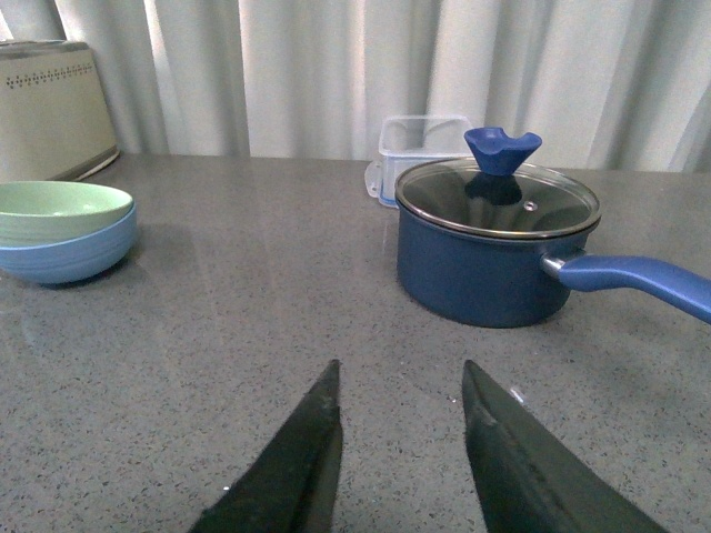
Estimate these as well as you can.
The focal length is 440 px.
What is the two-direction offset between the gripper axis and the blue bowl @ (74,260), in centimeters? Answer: Left by 25.6 centimeters, down by 11.4 centimeters.
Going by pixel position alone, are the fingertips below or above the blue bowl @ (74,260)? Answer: Below.
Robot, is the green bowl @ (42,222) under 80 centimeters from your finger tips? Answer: Yes.
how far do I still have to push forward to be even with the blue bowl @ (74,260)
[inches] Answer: 10.3 inches.
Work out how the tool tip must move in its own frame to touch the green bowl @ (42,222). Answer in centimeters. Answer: Left by 26.8 centimeters, down by 7.7 centimeters, forward by 25.8 centimeters.
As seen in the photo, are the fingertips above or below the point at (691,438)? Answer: Above.
